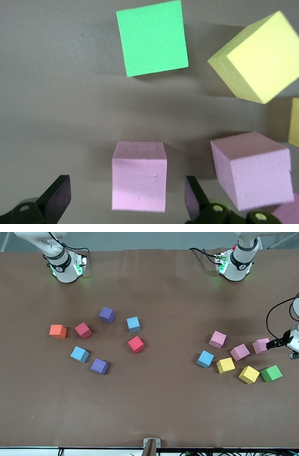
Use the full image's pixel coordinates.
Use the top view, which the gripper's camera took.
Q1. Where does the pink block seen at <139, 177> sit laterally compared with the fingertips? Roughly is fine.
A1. I'd say 10 millimeters to the right.

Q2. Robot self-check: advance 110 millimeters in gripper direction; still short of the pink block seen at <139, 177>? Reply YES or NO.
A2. NO

